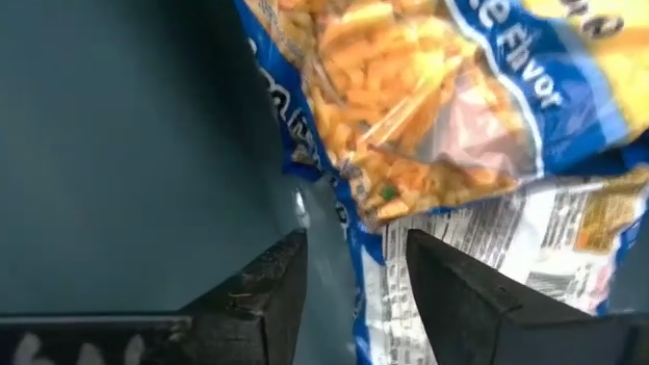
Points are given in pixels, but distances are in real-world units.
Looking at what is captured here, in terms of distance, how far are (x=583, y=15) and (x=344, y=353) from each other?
188mm

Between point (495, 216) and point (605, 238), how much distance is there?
37mm

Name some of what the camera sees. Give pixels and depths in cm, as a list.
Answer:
- yellow-and-blue packet [448, 98]: 8.3 cm

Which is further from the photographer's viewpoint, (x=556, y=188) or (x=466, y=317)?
(x=556, y=188)

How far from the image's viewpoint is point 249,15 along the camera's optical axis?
0.289 ft

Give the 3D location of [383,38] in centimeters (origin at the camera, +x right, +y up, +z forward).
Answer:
(1.4, 3.4, 8.0)

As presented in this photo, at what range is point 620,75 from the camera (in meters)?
0.08

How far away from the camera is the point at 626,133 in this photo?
0.08 metres

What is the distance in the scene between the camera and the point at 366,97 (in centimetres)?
8.3

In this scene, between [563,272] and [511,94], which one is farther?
[563,272]

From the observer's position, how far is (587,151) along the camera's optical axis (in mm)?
86

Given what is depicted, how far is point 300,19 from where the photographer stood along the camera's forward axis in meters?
0.08

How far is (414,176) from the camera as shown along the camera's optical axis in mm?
89

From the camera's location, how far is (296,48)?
3.48 inches

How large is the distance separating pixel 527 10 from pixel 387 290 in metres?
0.10

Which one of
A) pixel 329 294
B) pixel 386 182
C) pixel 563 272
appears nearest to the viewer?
pixel 386 182

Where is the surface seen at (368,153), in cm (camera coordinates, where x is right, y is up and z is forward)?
(1.1, 0.7, 8.5)

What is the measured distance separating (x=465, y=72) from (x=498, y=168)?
0.088ft
